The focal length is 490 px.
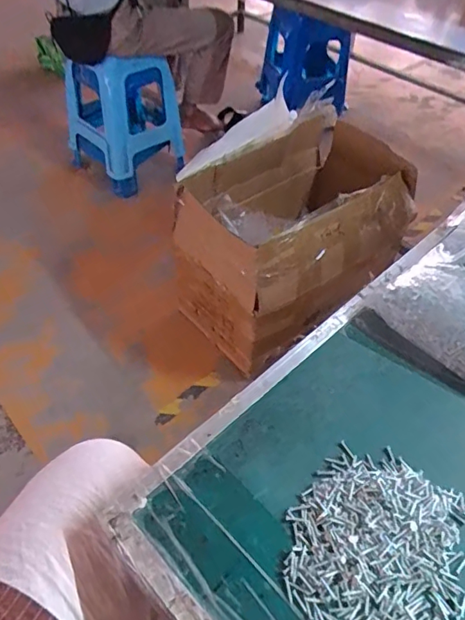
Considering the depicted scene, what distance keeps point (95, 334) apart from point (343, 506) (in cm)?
129.9

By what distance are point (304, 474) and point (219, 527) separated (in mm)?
96

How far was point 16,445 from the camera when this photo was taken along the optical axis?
129.1 cm

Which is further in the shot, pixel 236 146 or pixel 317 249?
pixel 236 146

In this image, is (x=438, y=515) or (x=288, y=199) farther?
(x=288, y=199)

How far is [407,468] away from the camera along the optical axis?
474 mm

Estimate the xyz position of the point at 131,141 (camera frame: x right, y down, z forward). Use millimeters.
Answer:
(-412, -686, 1982)

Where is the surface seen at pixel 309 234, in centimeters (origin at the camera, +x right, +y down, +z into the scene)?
(18.9, -18.6, 119.9)

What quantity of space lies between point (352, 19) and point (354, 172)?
1125mm

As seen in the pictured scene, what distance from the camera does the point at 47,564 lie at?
44.2cm

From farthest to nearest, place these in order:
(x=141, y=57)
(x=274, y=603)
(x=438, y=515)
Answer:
(x=141, y=57) → (x=438, y=515) → (x=274, y=603)

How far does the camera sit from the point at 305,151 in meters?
1.58

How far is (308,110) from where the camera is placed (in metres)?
1.52

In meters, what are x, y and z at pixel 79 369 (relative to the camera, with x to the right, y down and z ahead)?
(-0.478, 0.186, 1.520)

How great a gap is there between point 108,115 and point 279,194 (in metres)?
0.78

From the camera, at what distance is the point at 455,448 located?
506mm

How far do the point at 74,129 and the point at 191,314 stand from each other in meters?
1.06

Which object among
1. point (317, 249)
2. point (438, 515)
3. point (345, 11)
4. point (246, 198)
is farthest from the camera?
point (345, 11)

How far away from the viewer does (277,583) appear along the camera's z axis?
16.08 inches

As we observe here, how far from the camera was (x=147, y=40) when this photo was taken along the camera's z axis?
173.6 centimetres

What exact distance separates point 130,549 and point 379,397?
0.30 meters

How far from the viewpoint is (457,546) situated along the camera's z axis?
0.43 meters

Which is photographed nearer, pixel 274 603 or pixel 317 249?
pixel 274 603
